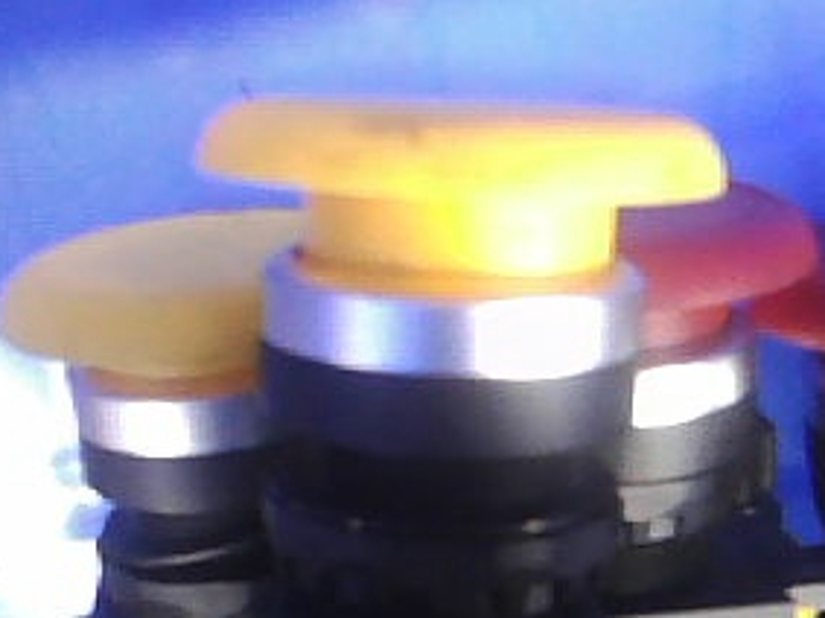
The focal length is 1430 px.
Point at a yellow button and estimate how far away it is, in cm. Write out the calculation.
Location: (482, 193)
Opposite edges: (462, 103), (462, 281)
Size in the image = 281 - 103 = 178 px
True size ≈ 1.2 cm
Distance from the camera = focal length * true size / size in the image = 1430 * 1.2 / 178 = 9.6 cm
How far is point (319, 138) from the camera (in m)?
0.100
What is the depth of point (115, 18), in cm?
14.9
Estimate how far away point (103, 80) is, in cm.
15.1
